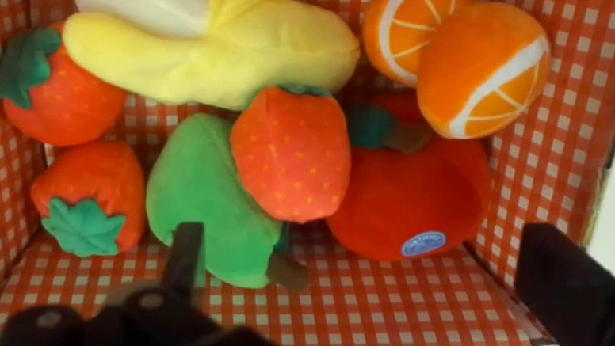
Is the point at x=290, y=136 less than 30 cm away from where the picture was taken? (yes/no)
yes
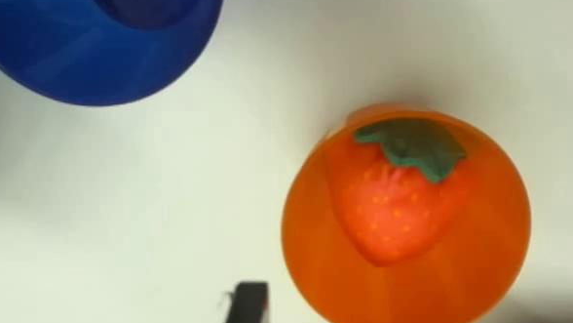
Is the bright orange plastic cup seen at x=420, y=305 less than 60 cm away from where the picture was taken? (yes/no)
yes
